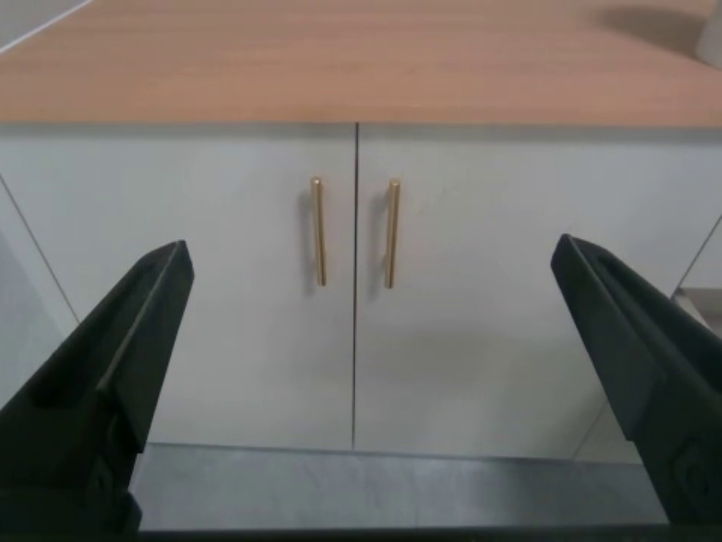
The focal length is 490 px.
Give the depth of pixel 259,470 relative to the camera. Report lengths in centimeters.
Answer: 94.5
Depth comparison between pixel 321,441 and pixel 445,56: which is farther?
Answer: pixel 321,441
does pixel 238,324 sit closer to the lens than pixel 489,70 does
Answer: no
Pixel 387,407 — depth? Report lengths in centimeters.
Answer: 77.8
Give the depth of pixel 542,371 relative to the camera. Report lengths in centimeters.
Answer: 70.3
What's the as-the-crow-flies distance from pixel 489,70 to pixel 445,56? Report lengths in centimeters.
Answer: 6.6
